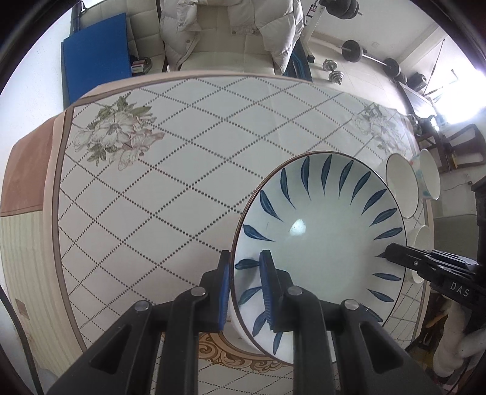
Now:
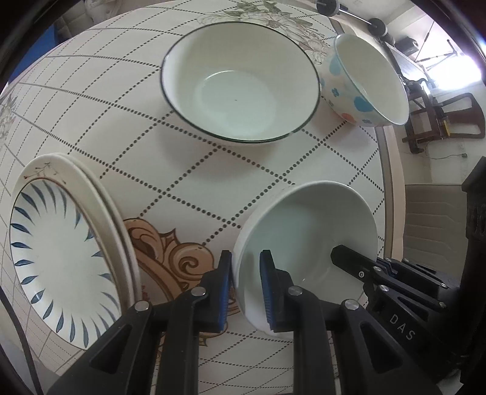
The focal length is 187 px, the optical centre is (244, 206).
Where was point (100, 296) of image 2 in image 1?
hidden
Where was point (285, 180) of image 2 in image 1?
hidden
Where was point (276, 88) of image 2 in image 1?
[393, 182]
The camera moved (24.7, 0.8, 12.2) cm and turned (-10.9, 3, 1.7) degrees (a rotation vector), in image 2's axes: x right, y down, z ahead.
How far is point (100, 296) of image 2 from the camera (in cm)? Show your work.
Match in image 1: hidden, so can't triangulate
Estimated depth ≈ 12.1 cm
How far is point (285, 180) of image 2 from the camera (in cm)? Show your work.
Match in image 1: hidden, so can't triangulate
Estimated depth ≈ 17.0 cm
